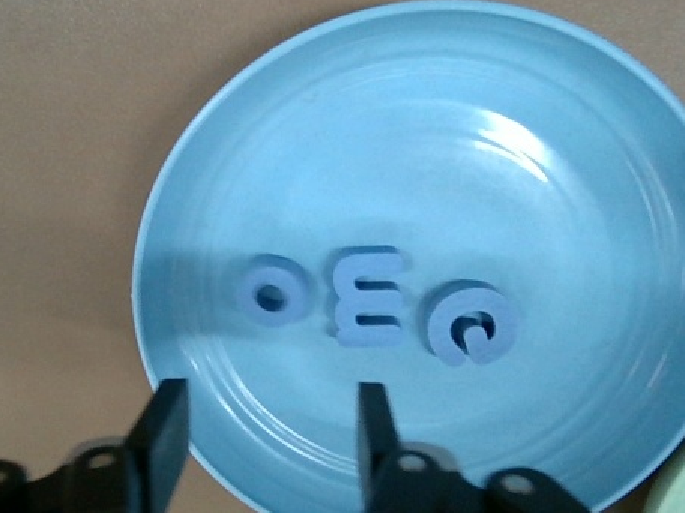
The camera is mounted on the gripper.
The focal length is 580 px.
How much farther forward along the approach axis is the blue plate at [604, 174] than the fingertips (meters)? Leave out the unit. 0.034
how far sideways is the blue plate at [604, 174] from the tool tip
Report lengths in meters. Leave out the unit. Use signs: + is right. 0.109
